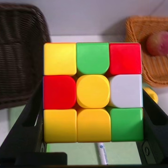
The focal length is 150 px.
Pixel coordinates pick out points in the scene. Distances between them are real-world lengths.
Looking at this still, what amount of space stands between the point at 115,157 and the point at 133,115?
0.318 metres

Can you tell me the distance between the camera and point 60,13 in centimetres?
33.9

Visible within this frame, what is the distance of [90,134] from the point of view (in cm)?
8.0

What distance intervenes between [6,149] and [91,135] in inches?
1.63

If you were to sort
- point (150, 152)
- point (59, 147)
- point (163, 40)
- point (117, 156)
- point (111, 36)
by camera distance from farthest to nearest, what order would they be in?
point (111, 36) > point (163, 40) > point (117, 156) > point (59, 147) > point (150, 152)

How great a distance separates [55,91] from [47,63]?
16 millimetres

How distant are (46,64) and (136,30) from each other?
1.319ft

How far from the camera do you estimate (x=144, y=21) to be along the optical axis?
0.411 m

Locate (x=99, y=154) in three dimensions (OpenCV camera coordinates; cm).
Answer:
(3.4, 15.6, 33.8)

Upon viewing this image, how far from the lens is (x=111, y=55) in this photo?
8.3 centimetres

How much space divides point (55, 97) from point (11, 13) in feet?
0.931

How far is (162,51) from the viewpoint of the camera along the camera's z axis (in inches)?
17.06

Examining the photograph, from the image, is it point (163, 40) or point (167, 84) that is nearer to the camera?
point (167, 84)

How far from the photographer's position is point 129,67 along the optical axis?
83 millimetres

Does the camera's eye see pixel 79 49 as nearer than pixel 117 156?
Yes

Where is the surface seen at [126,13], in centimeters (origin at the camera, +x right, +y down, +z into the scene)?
(10.7, -18.0, 38.6)

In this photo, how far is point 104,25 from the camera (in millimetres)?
415

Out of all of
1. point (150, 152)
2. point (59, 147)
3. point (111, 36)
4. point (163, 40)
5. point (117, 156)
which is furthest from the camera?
point (111, 36)

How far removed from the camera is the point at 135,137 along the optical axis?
82 millimetres

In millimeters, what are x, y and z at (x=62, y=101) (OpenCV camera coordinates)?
(-11, 9, 80)

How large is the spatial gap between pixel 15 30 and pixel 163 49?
0.387 m

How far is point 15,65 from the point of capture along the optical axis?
0.344 m

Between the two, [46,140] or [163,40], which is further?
[163,40]
